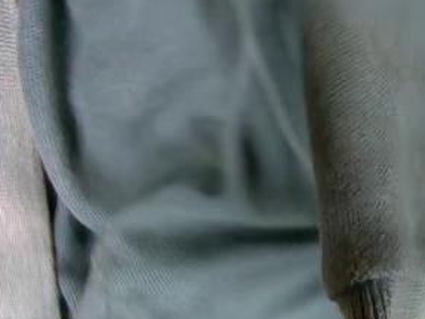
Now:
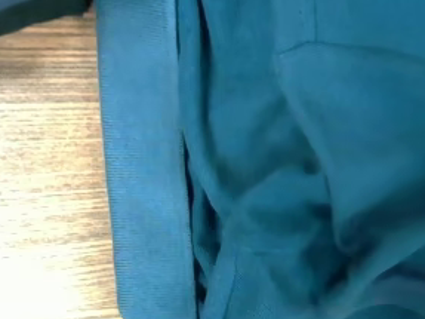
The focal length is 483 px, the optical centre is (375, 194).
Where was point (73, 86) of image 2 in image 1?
out of view
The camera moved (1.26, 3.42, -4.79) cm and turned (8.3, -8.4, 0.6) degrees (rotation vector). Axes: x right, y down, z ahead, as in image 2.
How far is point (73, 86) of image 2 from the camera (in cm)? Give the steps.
Match in image 1: out of view, so can't triangulate
Depth by eye ≈ 21.0 cm
